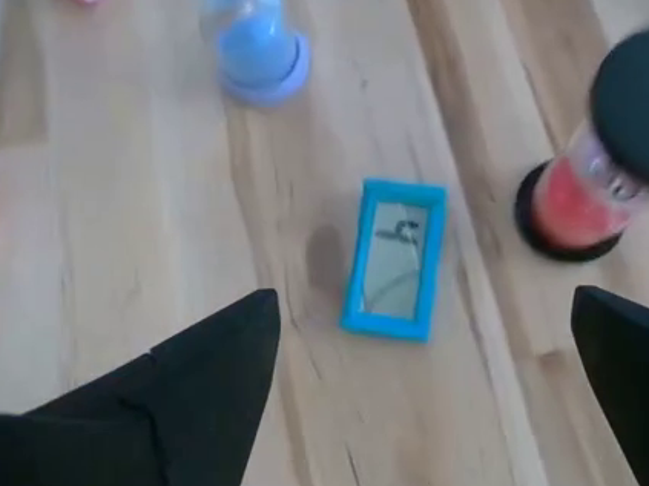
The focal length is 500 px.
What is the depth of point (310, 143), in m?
0.23
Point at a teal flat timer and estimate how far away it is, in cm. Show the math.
Pixel: (393, 278)
Endpoints: (384, 336), (406, 182)
Span in pixels = √((406 - 384)² + (336 - 182)²) = 156 px
Real span ≈ 6.3 cm
Depth = focal length × real span / span in pixels = 500 × 6.3 / 156 = 20.2 cm
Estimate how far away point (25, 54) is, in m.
0.25
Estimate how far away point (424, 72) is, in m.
0.24
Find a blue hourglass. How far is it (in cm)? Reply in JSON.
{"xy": [258, 43], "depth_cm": 20.7}
